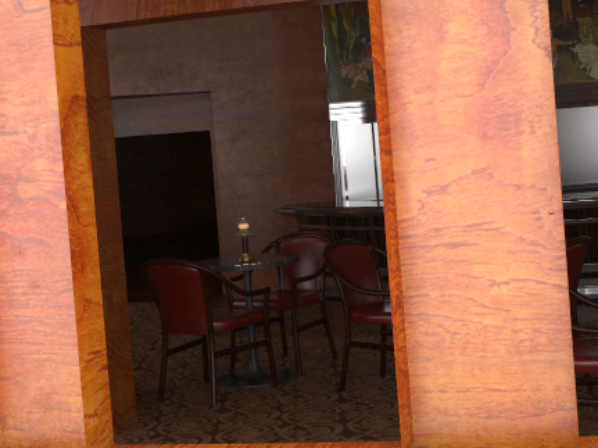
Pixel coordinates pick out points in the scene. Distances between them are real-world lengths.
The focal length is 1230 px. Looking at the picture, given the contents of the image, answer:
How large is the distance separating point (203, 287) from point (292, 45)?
8.13 metres

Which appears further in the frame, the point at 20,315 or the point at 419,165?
the point at 20,315

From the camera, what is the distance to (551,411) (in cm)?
309

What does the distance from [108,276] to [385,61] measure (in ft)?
11.5

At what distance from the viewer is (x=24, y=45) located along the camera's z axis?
11.1 ft

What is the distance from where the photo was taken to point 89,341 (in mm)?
3300

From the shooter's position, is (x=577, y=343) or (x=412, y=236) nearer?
(x=412, y=236)

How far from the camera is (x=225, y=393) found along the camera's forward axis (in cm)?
707

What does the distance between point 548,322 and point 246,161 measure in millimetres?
11499

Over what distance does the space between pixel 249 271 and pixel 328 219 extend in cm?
640

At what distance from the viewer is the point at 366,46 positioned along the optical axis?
1466cm

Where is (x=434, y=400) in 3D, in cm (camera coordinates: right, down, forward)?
(35, 45, 315)

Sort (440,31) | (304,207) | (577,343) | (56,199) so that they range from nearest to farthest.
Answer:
(440,31), (56,199), (577,343), (304,207)

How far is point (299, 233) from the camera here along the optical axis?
801 cm

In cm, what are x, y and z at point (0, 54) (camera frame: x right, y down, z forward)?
(-82, -47, 342)

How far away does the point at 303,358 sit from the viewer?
797 cm

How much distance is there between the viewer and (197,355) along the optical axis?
840 centimetres

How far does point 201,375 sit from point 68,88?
461 centimetres

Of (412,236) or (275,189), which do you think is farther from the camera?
(275,189)

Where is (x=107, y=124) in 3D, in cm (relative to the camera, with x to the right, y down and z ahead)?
(-99, -52, 638)

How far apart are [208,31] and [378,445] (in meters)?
11.6

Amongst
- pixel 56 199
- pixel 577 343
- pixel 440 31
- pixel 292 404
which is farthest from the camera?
pixel 292 404

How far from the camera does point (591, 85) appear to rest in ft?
48.0
